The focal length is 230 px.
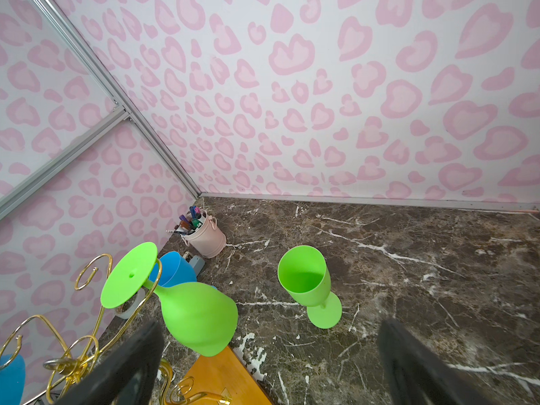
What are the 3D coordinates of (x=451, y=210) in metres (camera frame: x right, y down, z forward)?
(0.408, 0.017, 0.511)

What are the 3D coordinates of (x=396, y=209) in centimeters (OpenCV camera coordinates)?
(31.6, 1.6, 56.7)

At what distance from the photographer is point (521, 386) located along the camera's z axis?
1.044 ft

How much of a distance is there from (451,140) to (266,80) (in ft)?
1.324

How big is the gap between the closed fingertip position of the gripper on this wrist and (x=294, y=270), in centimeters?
33.3

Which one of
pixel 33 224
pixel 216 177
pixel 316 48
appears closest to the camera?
pixel 316 48

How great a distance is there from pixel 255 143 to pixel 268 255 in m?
0.307

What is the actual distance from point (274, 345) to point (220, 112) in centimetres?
56.5

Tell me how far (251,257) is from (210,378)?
0.274 m

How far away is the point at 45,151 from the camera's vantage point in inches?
23.99

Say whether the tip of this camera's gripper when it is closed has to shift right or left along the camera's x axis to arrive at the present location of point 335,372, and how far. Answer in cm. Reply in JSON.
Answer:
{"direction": "right", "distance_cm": 11.8}

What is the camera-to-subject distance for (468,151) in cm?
45.6

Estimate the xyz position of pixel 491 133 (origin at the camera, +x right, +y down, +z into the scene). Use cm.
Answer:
(40.7, -11.8, 41.9)

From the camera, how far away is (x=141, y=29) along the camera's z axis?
0.557 metres

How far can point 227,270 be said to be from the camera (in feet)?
2.140

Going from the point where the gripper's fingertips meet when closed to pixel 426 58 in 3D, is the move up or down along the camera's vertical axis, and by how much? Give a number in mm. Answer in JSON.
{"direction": "up", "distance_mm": 277}

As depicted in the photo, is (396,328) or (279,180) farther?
(279,180)

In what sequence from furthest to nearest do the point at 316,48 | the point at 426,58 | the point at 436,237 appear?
the point at 436,237, the point at 316,48, the point at 426,58

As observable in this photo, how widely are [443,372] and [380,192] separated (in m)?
0.606

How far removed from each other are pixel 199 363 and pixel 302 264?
1.026ft

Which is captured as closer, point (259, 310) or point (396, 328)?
point (396, 328)

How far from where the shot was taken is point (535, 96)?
1.181ft

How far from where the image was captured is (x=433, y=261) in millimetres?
461

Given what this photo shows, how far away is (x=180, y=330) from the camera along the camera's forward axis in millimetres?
290

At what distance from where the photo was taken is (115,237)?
2.514ft

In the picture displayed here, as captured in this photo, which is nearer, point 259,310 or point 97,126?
point 259,310

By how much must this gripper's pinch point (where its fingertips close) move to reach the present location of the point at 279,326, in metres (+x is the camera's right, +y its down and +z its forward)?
(0.022, 0.202, 0.399)
